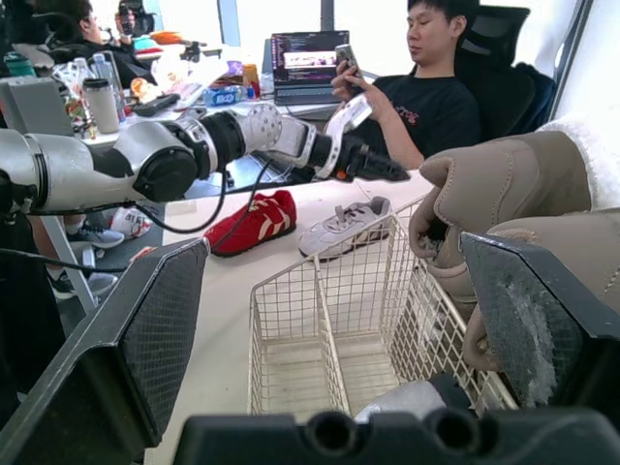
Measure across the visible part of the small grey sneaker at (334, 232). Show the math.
True span ≈ 15.3 cm
Endpoints: (299, 246), (390, 211)
Span in the image = √((390 - 299)² + (246 - 211)²) = 97 px
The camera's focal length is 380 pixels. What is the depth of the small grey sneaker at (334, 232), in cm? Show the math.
Depth = focal length × true span / span in the image = 380 × 15.3 / 97 = 59.9 cm
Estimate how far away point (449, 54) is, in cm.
107.7
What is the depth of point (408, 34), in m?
1.072
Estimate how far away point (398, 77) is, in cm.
117.4
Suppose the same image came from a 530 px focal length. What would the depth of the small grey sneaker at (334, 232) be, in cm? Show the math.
Depth = focal length × true span / span in the image = 530 × 15.3 / 97 = 83.6 cm
